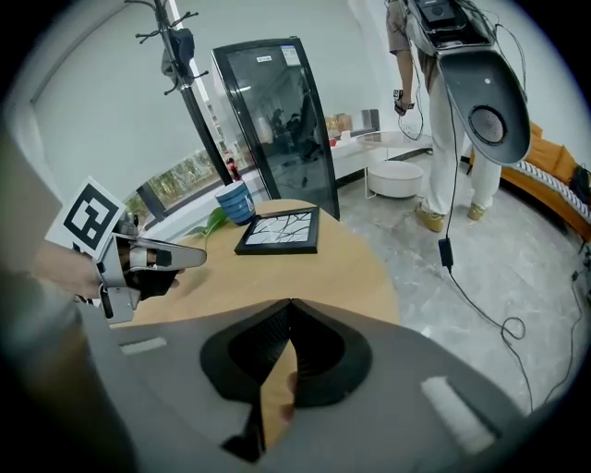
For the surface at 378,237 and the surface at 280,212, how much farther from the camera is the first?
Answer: 38.9 cm
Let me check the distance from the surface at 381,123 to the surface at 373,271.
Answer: 183.3 cm
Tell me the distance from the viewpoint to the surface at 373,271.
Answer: 15.2 cm
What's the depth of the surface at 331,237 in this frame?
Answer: 21.5 cm
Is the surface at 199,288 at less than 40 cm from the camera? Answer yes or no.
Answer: Yes
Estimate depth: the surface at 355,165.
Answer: 118.0 cm
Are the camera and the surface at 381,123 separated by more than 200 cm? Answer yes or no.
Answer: No
